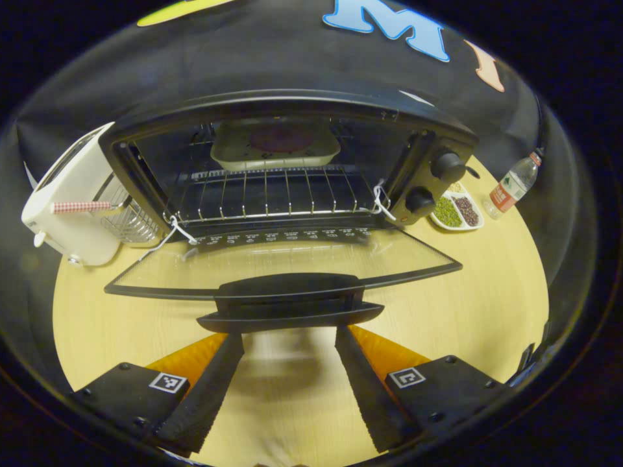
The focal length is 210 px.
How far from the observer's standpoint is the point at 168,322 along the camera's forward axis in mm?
176

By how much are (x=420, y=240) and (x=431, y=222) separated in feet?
0.189

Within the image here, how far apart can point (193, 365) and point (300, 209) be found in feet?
0.688

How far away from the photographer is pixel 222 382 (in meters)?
0.077

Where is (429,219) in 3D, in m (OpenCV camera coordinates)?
(0.197, -0.027, 0.305)

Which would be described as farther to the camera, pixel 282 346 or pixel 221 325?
pixel 282 346

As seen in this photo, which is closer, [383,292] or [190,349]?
[190,349]

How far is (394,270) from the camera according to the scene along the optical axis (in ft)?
0.787

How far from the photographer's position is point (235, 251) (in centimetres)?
23.7

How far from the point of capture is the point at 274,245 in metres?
0.247

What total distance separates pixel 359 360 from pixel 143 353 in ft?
0.808

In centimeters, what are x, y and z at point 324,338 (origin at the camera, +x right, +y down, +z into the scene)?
(1.8, 12.5, 19.3)

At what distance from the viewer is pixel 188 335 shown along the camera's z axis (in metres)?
0.173

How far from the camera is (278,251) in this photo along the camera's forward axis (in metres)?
0.243

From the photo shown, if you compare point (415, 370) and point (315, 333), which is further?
point (315, 333)

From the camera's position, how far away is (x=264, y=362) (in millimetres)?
172

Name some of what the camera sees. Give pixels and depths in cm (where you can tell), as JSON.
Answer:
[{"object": "table", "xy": [126, 324], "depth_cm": 15.9}, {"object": "door handle", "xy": [289, 301]}, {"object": "oven", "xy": [289, 162]}]

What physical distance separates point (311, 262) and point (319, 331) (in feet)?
0.296
